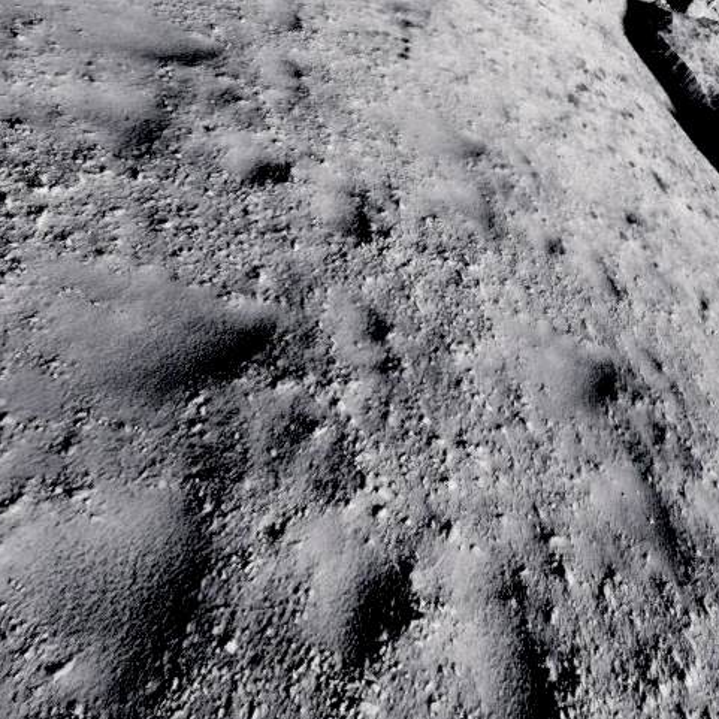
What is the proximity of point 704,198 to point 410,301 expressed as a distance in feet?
57.4

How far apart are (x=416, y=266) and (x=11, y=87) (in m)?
3.87

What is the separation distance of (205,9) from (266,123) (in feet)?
7.38

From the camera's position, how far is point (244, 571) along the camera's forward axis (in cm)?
241

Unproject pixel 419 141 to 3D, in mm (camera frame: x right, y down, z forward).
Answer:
(792, -2930, 6916)

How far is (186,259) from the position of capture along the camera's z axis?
3785 mm

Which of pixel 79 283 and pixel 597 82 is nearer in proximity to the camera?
pixel 79 283

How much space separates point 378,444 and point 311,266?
5.97ft

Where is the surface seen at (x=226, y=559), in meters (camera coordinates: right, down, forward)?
(-0.71, 1.07, 2.41)

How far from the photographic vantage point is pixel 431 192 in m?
6.19

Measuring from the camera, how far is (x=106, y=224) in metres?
3.66

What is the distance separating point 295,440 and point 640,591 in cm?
287

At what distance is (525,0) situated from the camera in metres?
17.1

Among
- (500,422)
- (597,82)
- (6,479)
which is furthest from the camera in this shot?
(597,82)

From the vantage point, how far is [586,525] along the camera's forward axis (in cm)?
377

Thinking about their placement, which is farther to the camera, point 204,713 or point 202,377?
point 202,377

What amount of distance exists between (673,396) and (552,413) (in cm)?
234

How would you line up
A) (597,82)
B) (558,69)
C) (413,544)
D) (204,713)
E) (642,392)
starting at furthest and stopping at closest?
(597,82), (558,69), (642,392), (413,544), (204,713)

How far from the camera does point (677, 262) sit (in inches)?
383

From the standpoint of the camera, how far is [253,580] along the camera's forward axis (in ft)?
7.88

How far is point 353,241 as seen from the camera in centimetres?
482

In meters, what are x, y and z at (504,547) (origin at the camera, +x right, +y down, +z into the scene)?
(1.00, 1.31, 3.25)

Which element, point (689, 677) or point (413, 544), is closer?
point (413, 544)
